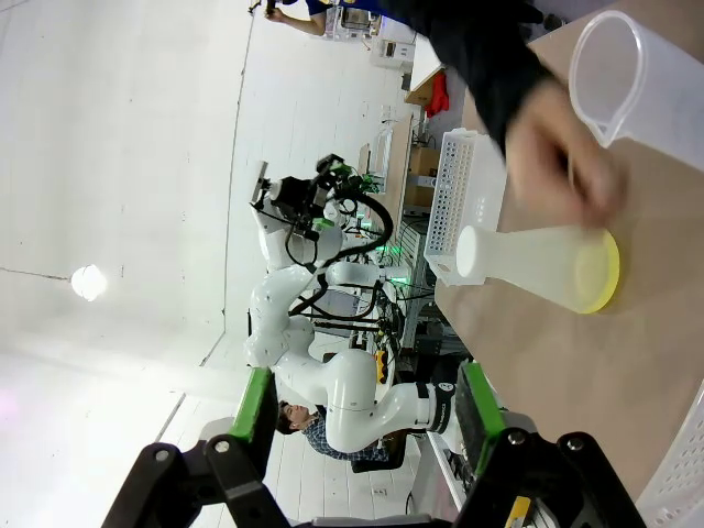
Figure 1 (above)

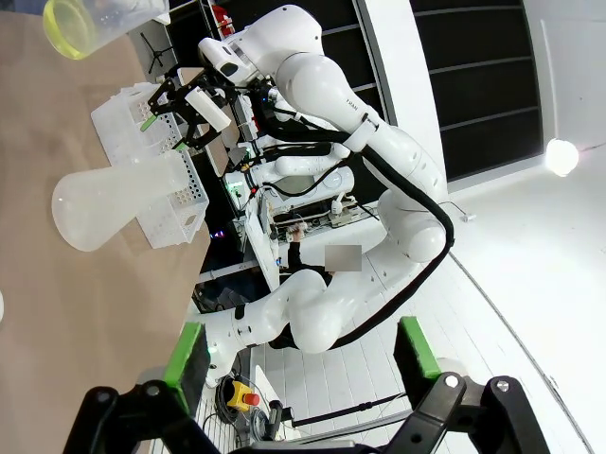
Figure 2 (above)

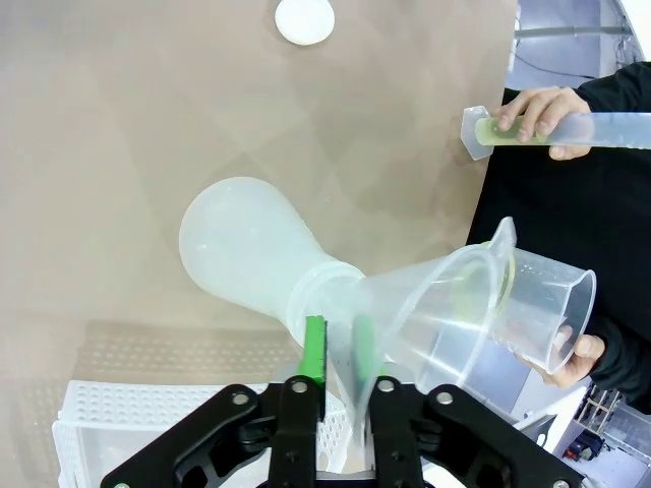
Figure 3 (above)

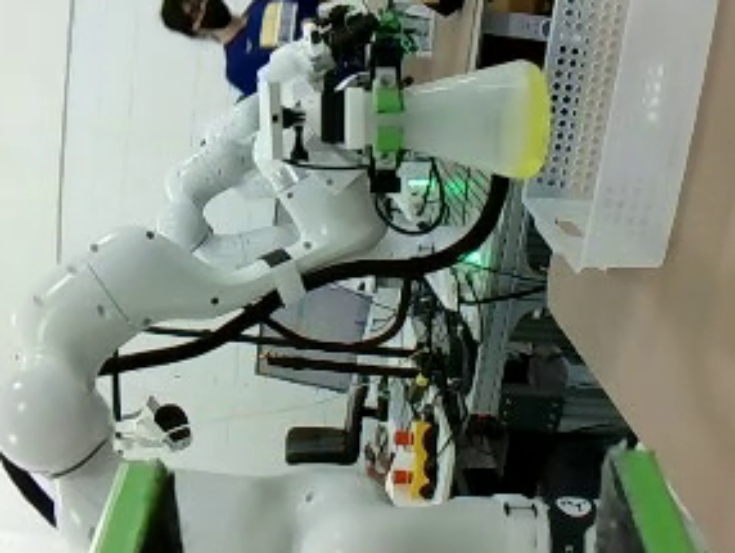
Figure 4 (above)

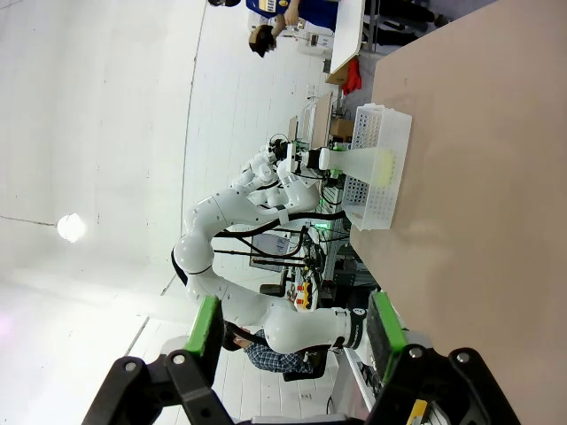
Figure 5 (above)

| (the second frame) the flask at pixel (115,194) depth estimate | 0.3 m |
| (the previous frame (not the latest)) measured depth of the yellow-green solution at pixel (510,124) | 0.8 m |
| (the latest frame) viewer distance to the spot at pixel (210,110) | 3.9 m |
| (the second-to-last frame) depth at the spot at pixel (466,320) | 2.1 m |
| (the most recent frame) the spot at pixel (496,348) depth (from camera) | 0.3 m |
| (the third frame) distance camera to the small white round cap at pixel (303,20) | 0.3 m |
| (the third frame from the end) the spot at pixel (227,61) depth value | 0.3 m |
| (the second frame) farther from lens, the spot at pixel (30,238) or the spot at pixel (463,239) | The spot at pixel (463,239) |
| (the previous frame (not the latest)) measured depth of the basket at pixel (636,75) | 0.7 m |
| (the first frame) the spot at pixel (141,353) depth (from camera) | 3.7 m |
